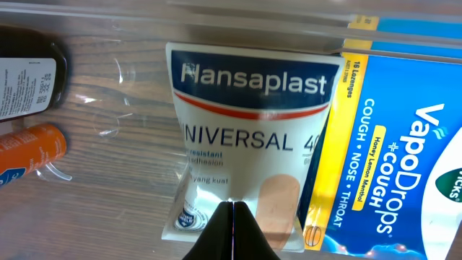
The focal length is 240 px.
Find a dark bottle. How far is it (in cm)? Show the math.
Pixel: (34, 69)
Edges: (33, 31), (33, 113)
Size in the image = 113 - 31 = 82 px
Actual size ≈ 4.9 cm
Distance = focal length · actual size / size in the image = 240 · 4.9 / 82 = 14.3 cm
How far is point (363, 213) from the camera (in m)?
0.12
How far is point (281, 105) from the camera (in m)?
0.11
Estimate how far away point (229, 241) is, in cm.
7.3
